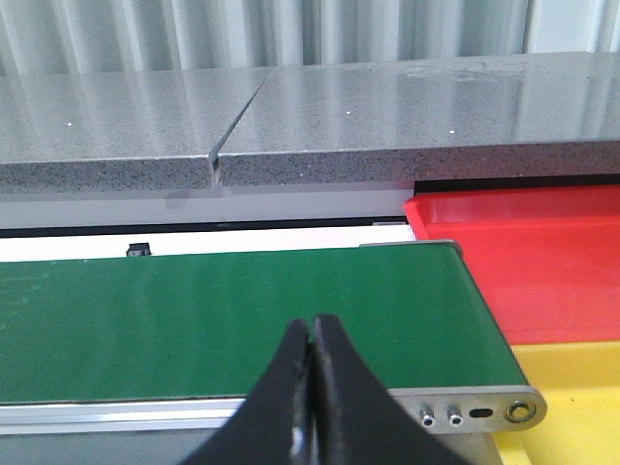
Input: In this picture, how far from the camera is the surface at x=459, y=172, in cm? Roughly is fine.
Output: 53 centimeters
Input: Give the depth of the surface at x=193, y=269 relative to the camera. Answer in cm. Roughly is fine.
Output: 37 centimeters
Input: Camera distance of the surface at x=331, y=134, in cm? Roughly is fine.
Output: 58 centimeters
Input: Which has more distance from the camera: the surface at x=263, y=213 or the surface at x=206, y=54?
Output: the surface at x=206, y=54
